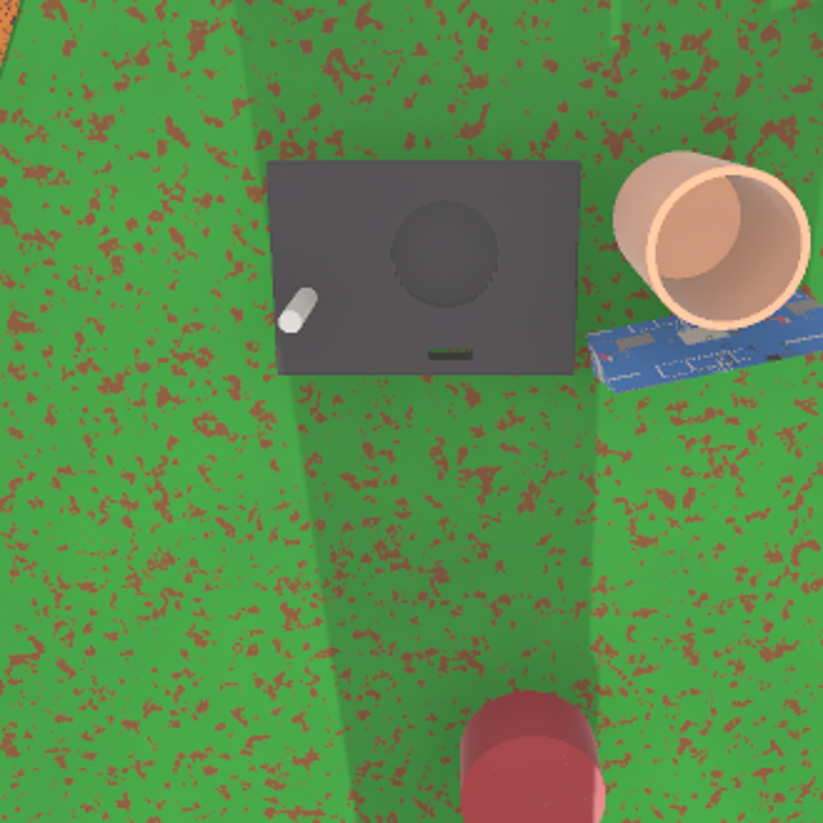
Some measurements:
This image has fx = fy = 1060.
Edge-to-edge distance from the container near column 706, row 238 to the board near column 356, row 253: 12 mm
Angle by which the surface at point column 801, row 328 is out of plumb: 0°
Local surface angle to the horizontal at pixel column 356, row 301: 0°
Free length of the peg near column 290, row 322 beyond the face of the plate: 37 mm
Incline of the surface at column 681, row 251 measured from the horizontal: 0°
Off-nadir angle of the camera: 18°
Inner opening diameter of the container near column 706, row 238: 40 mm
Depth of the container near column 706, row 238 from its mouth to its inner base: 63 mm
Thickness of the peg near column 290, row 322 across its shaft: 7 mm
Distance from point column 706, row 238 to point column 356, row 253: 116 mm
